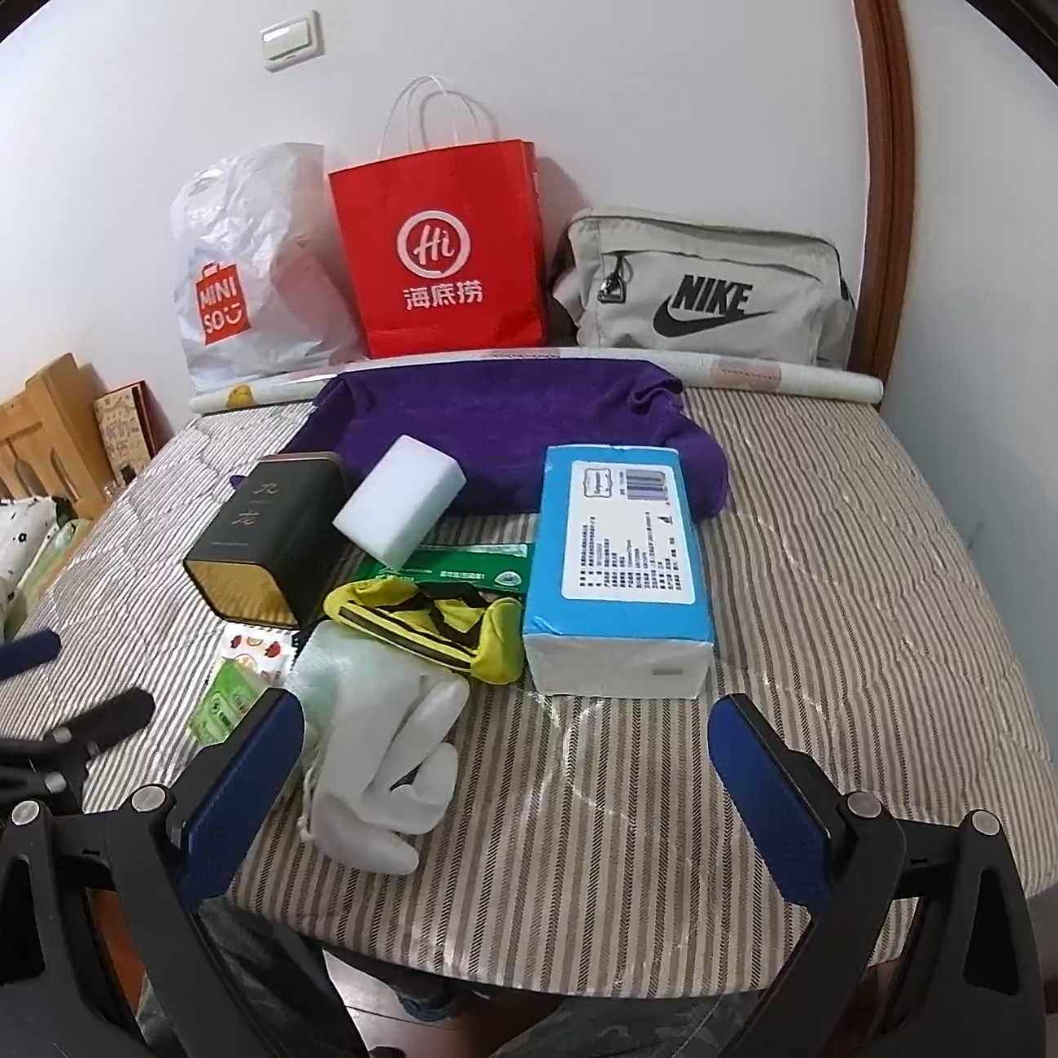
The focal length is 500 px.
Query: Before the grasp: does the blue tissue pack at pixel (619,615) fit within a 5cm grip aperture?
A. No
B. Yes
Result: A
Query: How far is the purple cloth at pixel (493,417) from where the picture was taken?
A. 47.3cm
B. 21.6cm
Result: A
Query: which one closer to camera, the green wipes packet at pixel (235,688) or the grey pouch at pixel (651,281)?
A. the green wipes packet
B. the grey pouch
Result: A
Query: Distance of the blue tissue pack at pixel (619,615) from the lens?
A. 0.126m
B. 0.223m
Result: B
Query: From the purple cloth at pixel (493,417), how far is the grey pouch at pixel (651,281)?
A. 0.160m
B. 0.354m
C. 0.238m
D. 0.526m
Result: C
